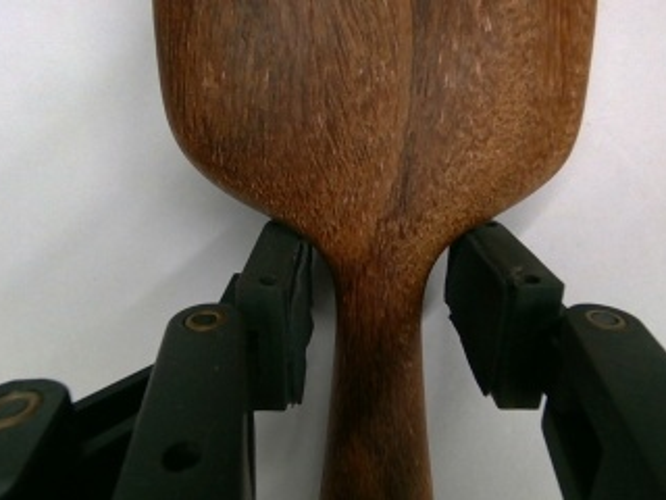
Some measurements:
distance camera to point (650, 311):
5 inches
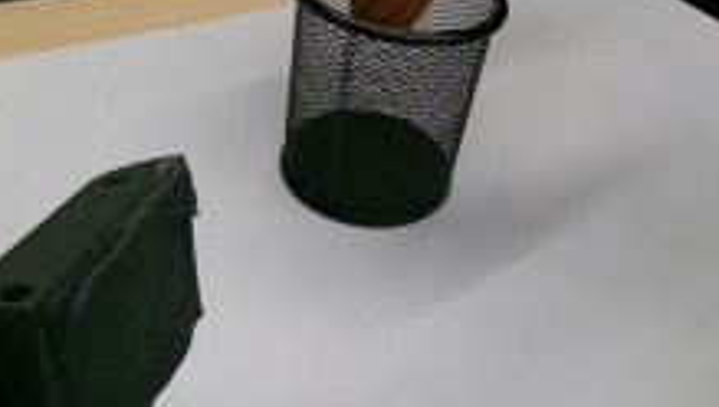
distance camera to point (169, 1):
19 inches
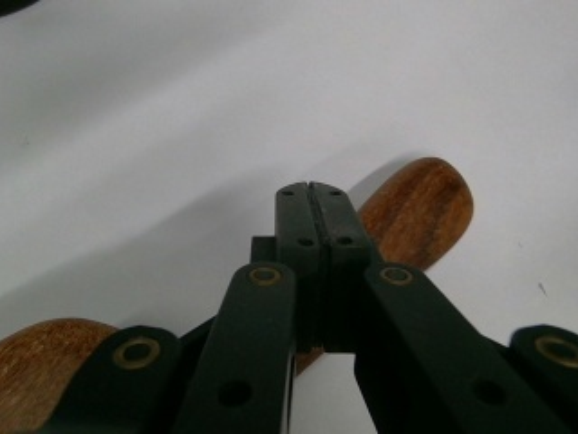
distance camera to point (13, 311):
4 inches
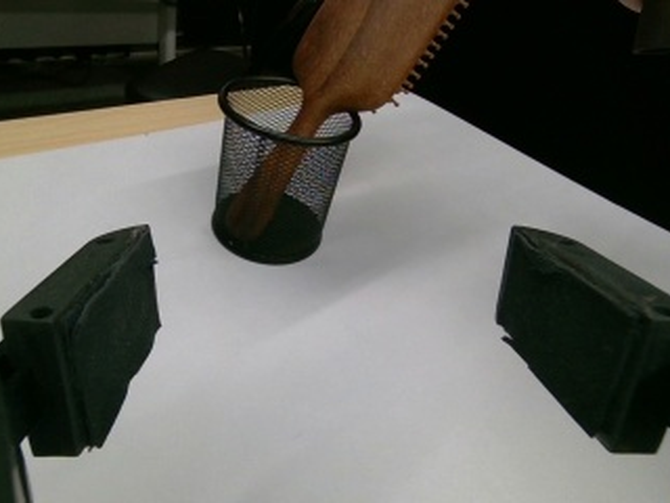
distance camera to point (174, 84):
40 inches
